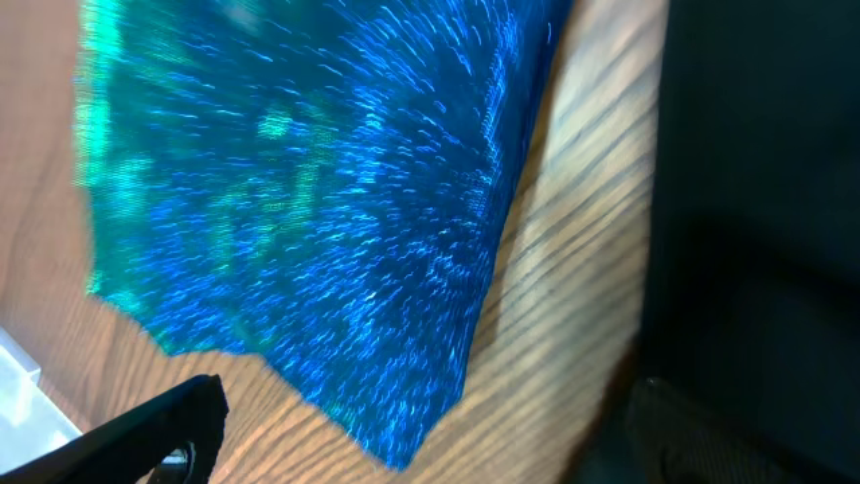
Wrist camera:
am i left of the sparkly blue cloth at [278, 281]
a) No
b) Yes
a

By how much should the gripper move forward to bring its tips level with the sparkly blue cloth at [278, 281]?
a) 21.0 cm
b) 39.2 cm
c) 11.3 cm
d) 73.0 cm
c

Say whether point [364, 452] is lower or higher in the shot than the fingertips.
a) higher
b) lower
b

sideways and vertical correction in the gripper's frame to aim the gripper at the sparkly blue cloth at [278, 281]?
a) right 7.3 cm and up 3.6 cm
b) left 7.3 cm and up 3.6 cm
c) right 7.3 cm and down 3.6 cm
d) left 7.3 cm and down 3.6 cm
d

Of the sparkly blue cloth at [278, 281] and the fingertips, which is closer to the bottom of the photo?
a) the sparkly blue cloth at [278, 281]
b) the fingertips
b

